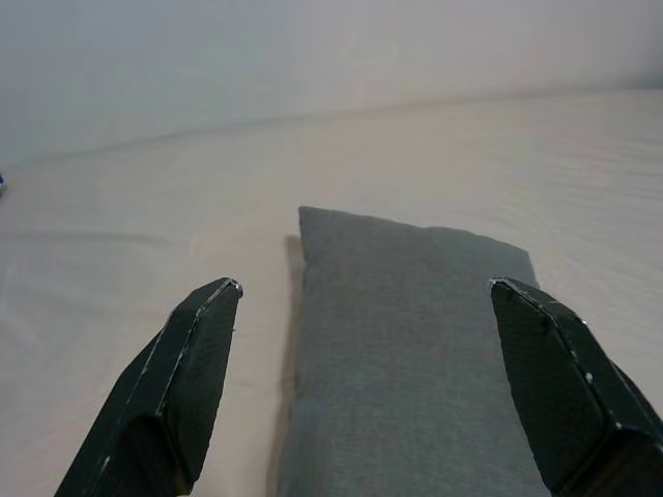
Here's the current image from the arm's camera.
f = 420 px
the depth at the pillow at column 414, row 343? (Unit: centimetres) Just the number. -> 35.2
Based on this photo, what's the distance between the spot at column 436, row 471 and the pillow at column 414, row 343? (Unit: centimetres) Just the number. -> 9.9
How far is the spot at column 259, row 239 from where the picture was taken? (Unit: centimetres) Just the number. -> 58.3
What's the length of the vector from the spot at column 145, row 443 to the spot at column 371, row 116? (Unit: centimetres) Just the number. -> 84.2
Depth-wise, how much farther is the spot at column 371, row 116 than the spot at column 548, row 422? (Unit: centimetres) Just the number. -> 76.9
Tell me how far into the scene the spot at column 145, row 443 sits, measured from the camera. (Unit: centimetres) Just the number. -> 6.8
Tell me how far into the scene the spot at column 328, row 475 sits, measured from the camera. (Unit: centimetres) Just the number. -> 28.4
